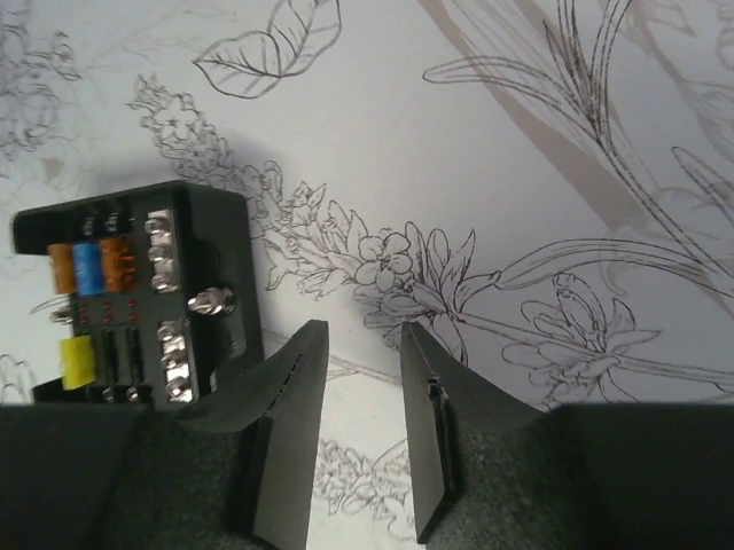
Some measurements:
In this picture, how far from the camera is point <506, 87>? Round it.
Answer:
6 in
what is distance between point <393, 170> and point <401, 517>
Round it.
Answer:
5 in
depth of point <284, 470>
Round it.
Answer:
3 in
What's the as-the-crow-flies distance from point <145, 202> to point <502, 199>? Round it.
Answer:
5 in
Give me the range from the camera to point <145, 202>. Round it.
Answer:
6 in
Could you estimate how far point <502, 199> is from the camera? Round it.
Answer:
6 in
Quick sanity check: point <225, 206> more than 14 in out from the camera? (Y/N)
Answer:
N
How far does point <506, 87> sit from point <225, 206>? Round it.
Answer:
4 in
